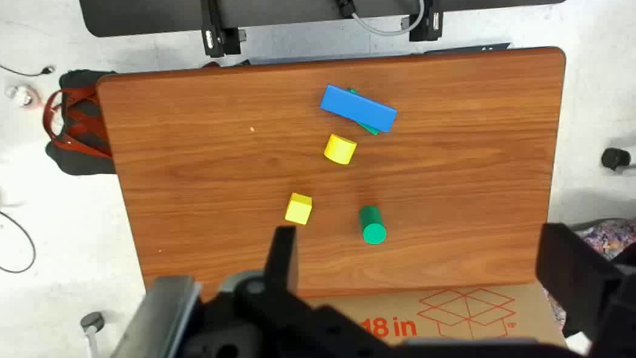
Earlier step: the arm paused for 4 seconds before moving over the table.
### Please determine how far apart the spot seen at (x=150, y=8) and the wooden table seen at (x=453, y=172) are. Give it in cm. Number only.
44.1

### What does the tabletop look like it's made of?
Wood, or a wood-look laminate

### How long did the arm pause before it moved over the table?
It paused for 4 seconds.

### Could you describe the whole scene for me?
A view from above shows a brown wood-grain tabletop with a few blue, green and yellow blocks scattered on it. Dark gripper parts reach in at the bottom, near a piece of cardboard with red printing. Around the table is a pale floor with some cables, a dark bag with reddish straps and other odds and ends.

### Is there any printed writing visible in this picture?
Yes, there is.

